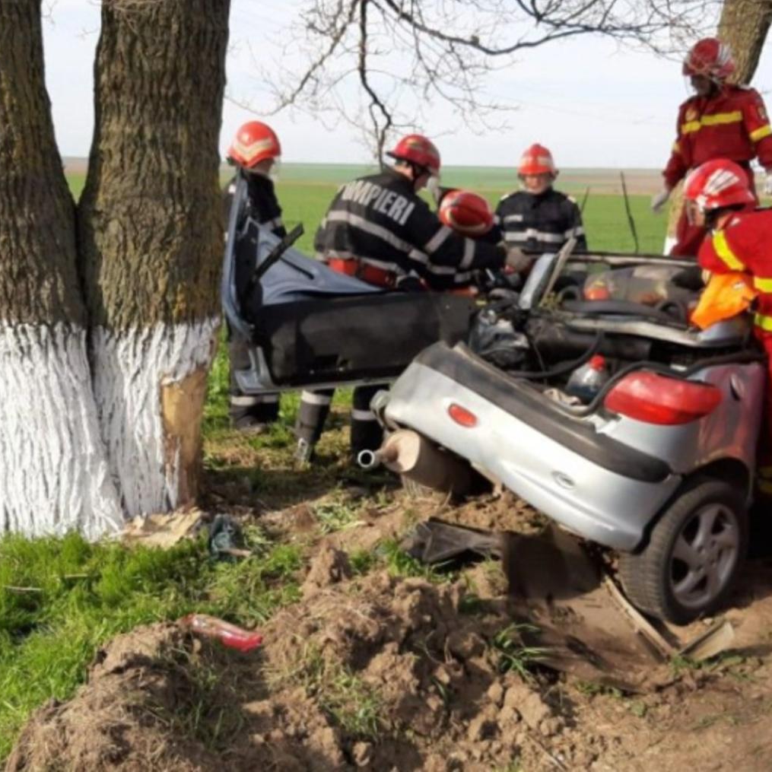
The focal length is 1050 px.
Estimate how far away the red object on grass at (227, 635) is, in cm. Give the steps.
Edges: (184, 618), (261, 646)
Physical size ≈ 28.5 cm
Apparent size = √((261 − 184)² + (646 − 618)²) = 82 px
Depth = focal length × physical size / apparent size = 1050 × 28.5 / 82 = 364.9 cm
